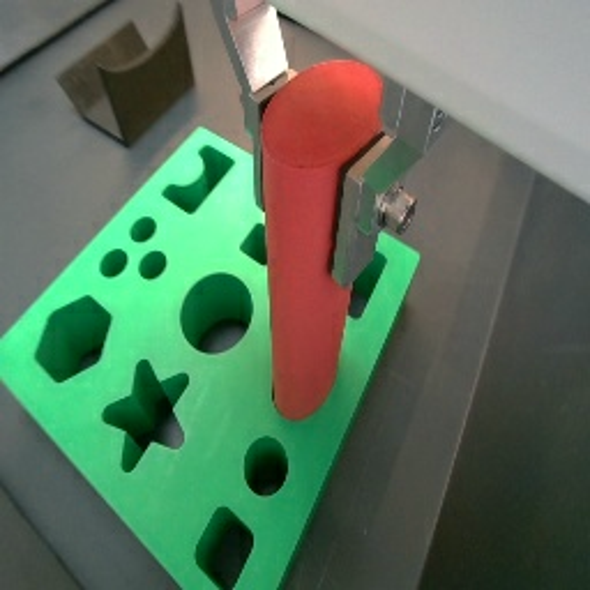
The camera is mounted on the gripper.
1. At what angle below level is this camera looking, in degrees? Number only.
55
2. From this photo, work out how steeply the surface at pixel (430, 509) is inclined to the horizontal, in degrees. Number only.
0
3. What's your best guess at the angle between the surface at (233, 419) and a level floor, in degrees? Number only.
0
